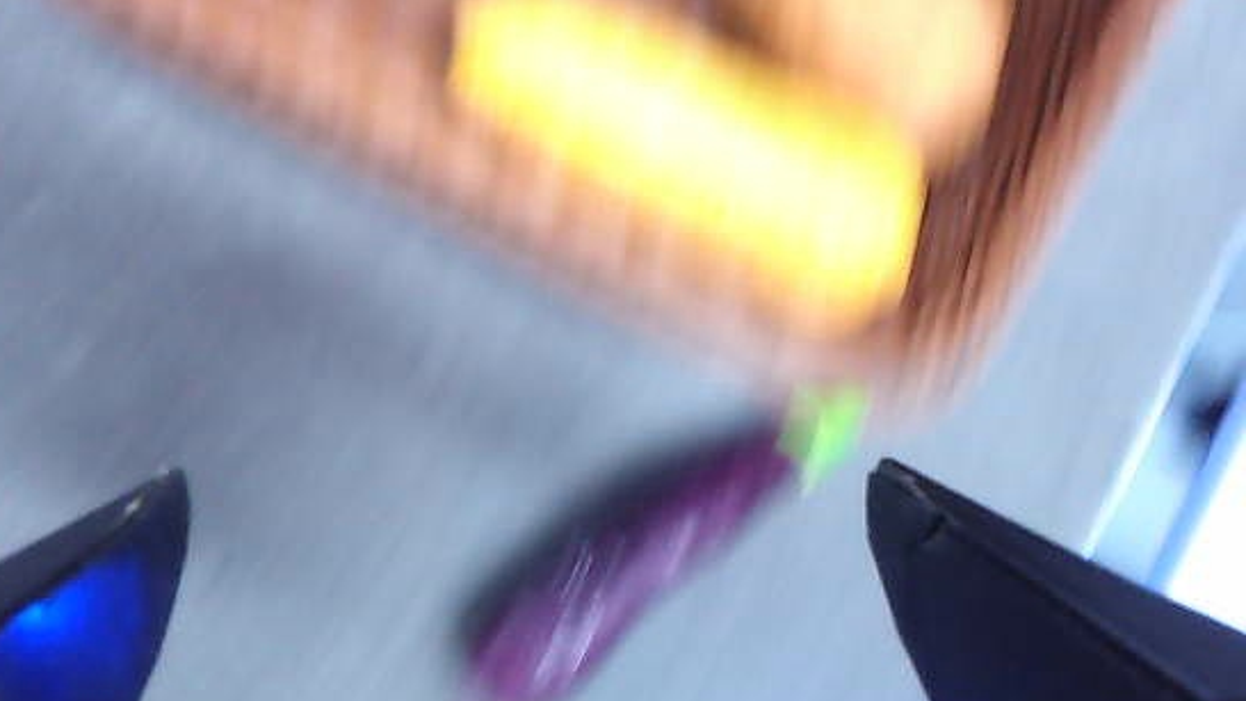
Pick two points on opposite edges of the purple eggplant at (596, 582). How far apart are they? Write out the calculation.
Physical size ≈ 13.7 cm
Edges: (480, 686), (767, 431)
Size in pixels = √((767 - 480)² + (686 - 431)²) = 384 px
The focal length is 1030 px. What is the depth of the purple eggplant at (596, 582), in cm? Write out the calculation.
Distance = focal length × physical size / size in pixels = 1030 × 13.7 / 384 = 36.7 cm
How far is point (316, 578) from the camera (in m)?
0.377
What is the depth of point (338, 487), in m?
0.388
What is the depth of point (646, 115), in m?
0.311
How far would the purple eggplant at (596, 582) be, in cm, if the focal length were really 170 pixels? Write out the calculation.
Distance = focal length × physical size / size in pixels = 170 × 13.7 / 384 = 6.1 cm
